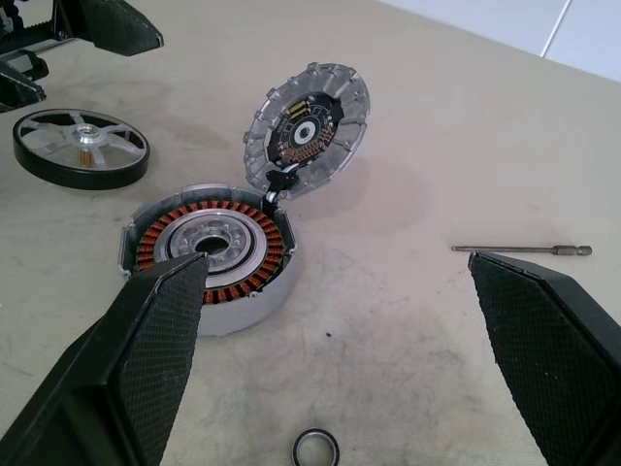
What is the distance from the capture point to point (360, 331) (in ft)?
0.62

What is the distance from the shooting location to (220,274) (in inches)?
7.05

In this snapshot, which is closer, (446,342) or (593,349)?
(593,349)

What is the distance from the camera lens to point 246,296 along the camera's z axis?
17.3 centimetres

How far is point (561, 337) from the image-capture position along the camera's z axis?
0.220 ft

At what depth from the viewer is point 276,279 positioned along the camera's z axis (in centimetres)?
18.5

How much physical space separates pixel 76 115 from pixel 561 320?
29.5cm

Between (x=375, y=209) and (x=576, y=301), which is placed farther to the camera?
(x=375, y=209)

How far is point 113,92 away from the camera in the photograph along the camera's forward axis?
0.32 meters

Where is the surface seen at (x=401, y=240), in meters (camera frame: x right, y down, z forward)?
(0.059, 0.004, 0.239)

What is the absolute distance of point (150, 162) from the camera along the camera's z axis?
27.2 centimetres

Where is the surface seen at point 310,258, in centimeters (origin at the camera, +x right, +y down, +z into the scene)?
(0.3, 1.4, 22.0)

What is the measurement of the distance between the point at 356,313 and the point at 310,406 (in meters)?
0.05

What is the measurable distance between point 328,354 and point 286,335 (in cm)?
2.2

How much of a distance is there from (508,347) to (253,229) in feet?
0.46

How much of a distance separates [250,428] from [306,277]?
0.270 ft

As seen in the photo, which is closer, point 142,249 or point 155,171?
point 142,249

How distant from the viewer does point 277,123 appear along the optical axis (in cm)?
22.6

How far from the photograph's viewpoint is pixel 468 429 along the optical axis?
16.1 centimetres

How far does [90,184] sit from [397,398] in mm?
212

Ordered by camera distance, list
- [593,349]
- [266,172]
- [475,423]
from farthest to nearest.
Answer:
[266,172] → [475,423] → [593,349]

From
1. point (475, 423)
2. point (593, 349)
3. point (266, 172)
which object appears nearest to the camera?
point (593, 349)

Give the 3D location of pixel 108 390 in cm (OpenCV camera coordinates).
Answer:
(-2.9, 2.3, 5.5)
